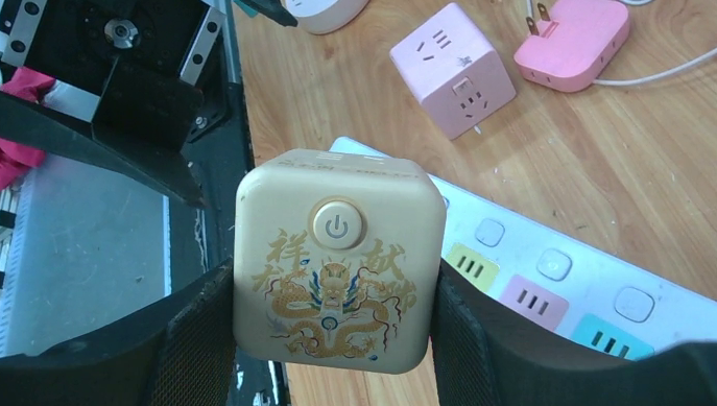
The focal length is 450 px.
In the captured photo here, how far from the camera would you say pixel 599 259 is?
0.781 feet

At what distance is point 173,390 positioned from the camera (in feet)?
0.287

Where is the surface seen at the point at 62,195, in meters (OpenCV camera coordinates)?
(-0.456, -0.011, 0.681)

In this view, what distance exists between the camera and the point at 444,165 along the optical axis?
345 mm

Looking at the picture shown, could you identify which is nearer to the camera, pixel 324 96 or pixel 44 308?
pixel 324 96

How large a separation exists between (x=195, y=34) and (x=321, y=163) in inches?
6.86

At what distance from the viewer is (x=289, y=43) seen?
508 millimetres

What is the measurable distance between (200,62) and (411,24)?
0.226m

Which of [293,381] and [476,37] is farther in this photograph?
[293,381]

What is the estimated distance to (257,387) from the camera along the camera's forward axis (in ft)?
1.195

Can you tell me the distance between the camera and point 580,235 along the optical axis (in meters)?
0.275

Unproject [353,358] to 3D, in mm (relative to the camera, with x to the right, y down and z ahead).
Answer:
(-1, 43, 123)

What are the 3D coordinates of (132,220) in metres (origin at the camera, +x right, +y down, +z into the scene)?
(-0.278, 0.022, 0.546)

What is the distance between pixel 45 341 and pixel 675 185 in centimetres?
67.5

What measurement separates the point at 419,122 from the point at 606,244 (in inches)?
6.68

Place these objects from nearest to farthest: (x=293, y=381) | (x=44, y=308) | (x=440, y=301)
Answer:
1. (x=440, y=301)
2. (x=293, y=381)
3. (x=44, y=308)

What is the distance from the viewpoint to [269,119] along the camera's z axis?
0.478 meters

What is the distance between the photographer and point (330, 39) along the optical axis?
0.471 m

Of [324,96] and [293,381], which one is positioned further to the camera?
[324,96]

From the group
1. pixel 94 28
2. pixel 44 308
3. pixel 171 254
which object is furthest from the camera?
pixel 44 308

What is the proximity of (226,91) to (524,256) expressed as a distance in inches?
15.85

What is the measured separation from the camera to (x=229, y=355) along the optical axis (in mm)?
126

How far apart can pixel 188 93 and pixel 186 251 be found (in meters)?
0.256
